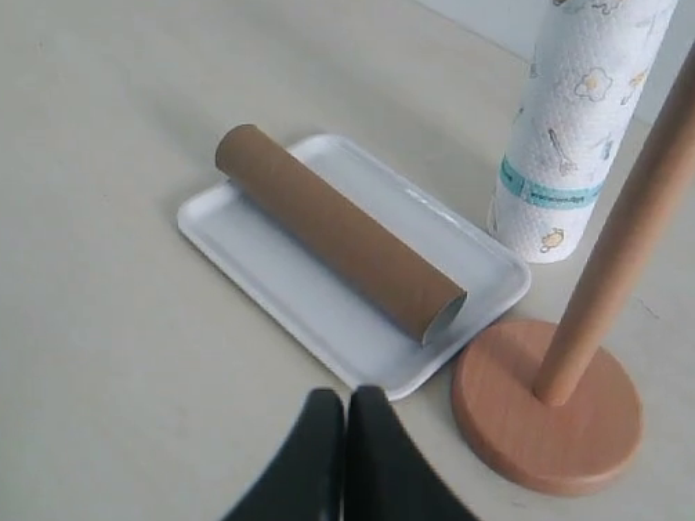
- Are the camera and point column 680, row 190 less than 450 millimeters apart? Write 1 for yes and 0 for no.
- 1
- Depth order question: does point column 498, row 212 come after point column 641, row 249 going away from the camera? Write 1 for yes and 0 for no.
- 1
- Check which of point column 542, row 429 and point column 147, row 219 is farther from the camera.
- Point column 147, row 219.
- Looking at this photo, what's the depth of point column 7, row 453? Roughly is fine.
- 435 millimeters.
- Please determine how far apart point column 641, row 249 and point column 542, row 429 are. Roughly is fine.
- 156 millimeters.
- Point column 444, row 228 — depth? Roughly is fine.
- 602 millimeters.
